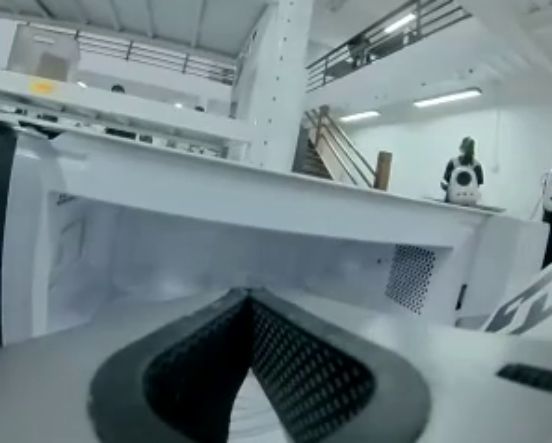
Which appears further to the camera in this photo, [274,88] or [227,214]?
[274,88]

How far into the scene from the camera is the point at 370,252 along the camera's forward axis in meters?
0.30

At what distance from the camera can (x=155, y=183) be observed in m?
0.12

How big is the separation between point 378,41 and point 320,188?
4795 mm

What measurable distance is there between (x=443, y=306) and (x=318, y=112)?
5.45m

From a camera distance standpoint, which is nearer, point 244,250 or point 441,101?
point 244,250

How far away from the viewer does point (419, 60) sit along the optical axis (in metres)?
3.09

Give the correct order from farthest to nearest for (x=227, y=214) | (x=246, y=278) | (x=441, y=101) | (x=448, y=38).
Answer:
(x=441, y=101) > (x=448, y=38) > (x=246, y=278) > (x=227, y=214)

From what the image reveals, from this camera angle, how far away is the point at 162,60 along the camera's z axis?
14.784ft

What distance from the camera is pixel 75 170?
0.359 feet

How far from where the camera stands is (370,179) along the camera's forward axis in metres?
4.12

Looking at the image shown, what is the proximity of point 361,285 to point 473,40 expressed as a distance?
11.541 feet

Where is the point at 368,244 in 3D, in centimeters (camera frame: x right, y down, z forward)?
(9.9, 2.7, 30.4)

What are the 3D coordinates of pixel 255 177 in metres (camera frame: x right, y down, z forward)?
(-0.010, -0.022, 0.139)

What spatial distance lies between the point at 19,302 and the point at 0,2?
149.8 cm

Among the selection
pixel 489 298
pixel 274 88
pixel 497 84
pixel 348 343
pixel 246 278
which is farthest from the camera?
pixel 497 84

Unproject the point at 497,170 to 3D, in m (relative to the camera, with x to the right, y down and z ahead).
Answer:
(2.835, -0.511, 3.116)

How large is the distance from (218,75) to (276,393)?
5727 mm

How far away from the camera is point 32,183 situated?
0.330 ft

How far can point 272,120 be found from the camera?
0.68m

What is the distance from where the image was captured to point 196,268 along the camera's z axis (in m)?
0.42

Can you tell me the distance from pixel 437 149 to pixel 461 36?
69.27 inches
